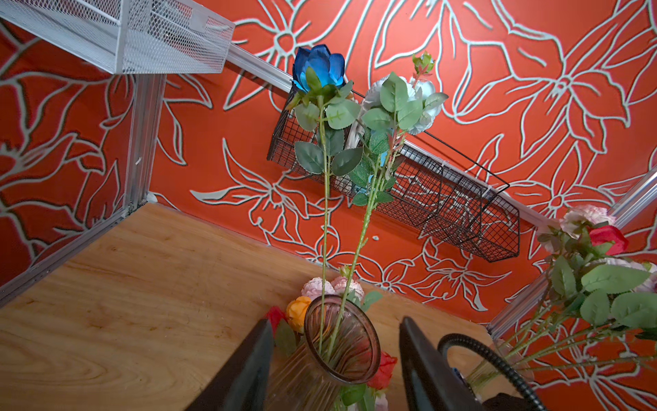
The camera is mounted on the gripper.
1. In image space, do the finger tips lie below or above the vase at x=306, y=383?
above
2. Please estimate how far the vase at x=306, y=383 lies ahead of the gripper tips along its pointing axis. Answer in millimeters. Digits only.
87
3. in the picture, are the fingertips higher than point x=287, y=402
yep
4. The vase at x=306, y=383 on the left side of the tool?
yep
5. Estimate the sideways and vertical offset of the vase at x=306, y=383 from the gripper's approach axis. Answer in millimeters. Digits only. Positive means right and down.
[-30, 210]
